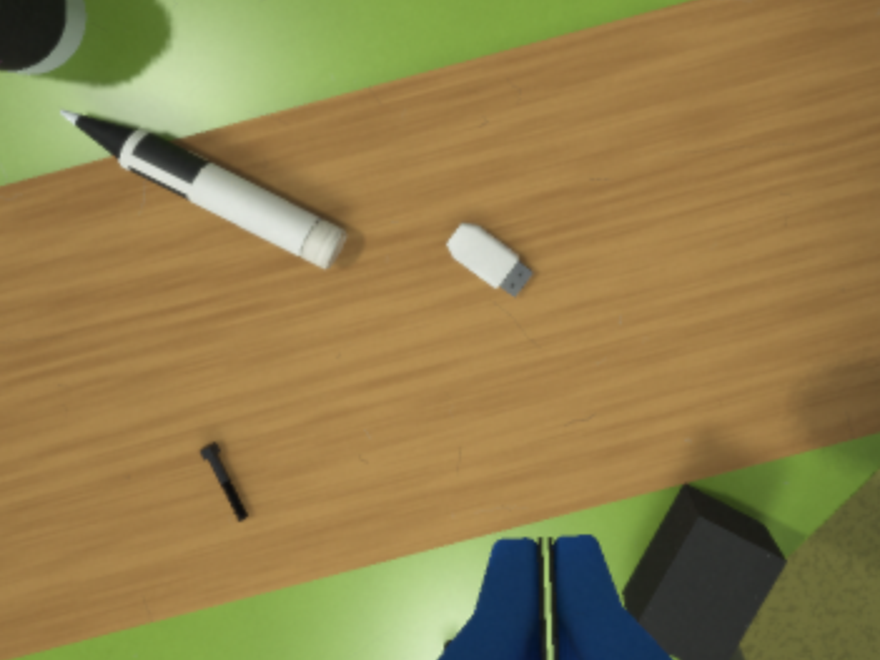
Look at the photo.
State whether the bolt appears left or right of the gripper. Left.
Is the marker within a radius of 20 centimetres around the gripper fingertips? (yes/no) No.
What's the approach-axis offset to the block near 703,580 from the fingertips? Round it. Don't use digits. Twenty centimetres.
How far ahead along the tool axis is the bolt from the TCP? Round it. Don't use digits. Twenty-three centimetres.
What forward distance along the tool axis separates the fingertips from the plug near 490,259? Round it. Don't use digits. Twenty-three centimetres.
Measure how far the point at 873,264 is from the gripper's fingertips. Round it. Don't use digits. Twenty-eight centimetres.
